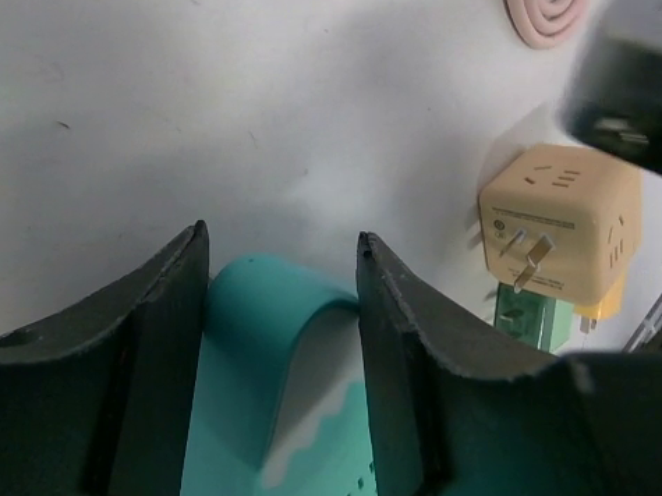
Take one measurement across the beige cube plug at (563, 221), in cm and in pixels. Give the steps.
Real span: about 8.1 cm
Edge pixels: (480, 198), (639, 242)
Span in pixels = sqrt((639 - 480)^2 + (242 - 198)^2) = 165 px
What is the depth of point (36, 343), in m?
0.071
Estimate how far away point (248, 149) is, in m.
0.170
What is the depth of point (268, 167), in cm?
17.7
